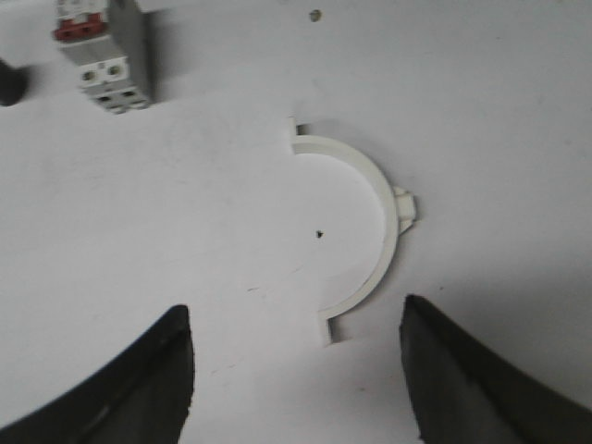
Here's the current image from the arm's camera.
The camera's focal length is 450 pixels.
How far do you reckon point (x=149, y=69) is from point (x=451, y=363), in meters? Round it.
0.33 m.
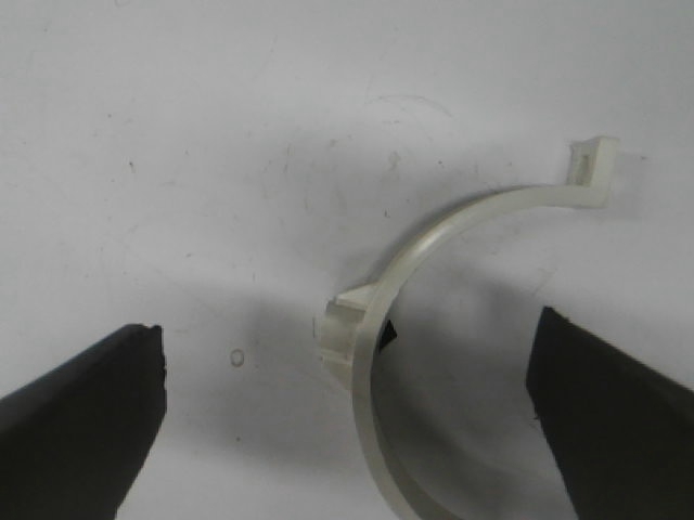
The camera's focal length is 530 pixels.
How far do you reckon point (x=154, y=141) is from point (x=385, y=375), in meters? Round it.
0.11 m.
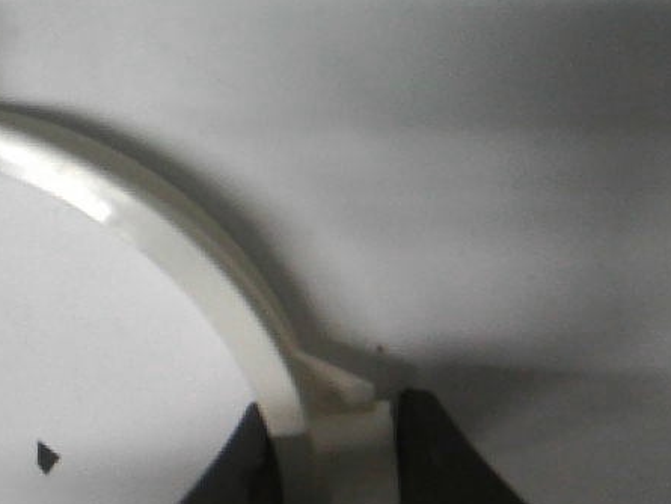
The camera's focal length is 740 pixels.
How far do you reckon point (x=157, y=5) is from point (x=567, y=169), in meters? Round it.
0.07 m.
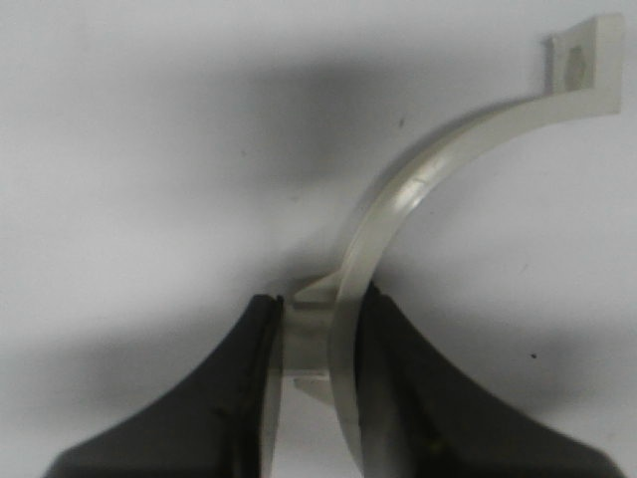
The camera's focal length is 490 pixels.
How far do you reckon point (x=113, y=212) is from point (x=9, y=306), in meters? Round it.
0.04 m.
